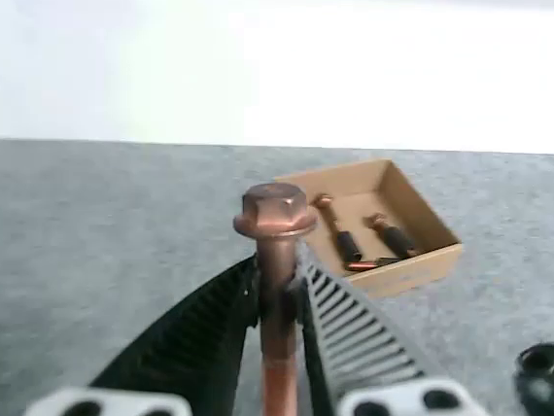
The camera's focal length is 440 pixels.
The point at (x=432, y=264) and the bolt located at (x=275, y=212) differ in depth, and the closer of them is the bolt located at (x=275, y=212).
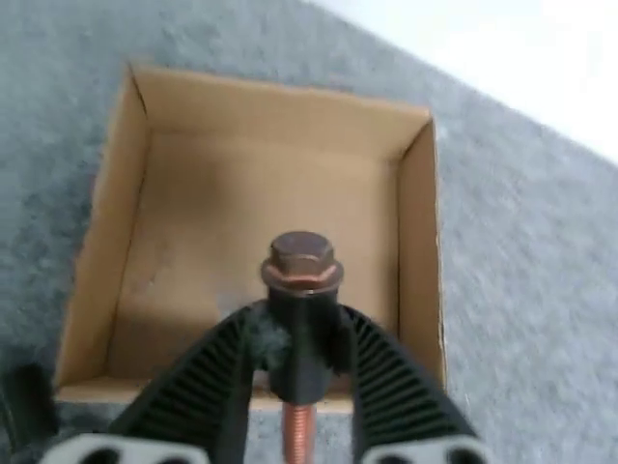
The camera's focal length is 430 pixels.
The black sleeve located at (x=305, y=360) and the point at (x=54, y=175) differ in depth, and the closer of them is the black sleeve located at (x=305, y=360).
